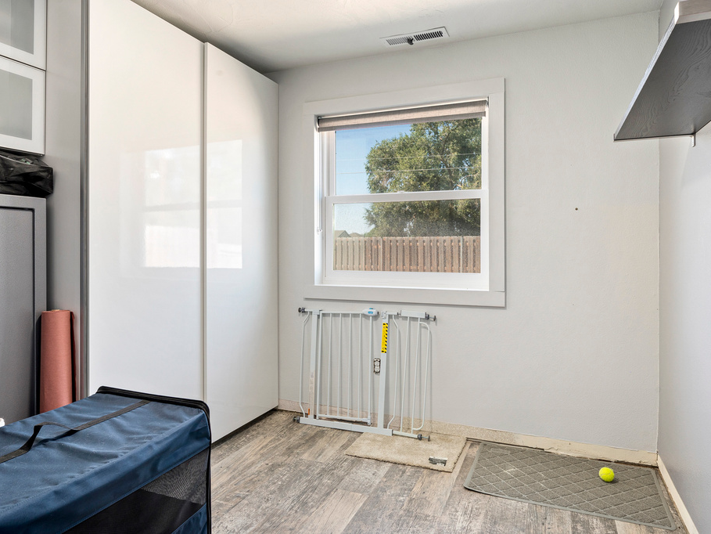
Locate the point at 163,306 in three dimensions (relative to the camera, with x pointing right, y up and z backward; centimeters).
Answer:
(-97, -20, -243)

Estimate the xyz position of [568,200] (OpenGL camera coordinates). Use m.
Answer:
(1.19, 0.37, -2.70)

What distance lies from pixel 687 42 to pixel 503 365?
2092 millimetres

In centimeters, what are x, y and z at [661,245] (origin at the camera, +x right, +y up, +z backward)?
(157, 11, -249)

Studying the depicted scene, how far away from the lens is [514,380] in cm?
282

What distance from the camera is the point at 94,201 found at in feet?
6.78

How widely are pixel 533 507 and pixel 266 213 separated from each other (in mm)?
2273

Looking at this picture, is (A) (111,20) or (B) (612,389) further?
(B) (612,389)

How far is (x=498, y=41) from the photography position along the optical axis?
2.83m

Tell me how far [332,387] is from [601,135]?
2.23 metres

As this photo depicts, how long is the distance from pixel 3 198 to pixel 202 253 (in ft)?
3.20

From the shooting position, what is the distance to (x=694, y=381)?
1902 millimetres

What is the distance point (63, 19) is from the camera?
208 cm

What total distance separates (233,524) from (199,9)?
2464 mm

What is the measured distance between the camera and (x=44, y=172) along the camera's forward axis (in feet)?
6.79

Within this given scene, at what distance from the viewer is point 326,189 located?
3.41m

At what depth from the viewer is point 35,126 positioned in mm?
2105

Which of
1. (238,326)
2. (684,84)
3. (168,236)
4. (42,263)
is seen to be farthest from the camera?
(238,326)

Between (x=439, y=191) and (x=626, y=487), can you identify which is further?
(x=439, y=191)

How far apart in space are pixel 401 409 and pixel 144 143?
210cm

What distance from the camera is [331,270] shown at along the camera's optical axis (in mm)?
3416

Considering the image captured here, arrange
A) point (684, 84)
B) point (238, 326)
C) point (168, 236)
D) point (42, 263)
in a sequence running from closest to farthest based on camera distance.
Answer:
point (684, 84) < point (42, 263) < point (168, 236) < point (238, 326)
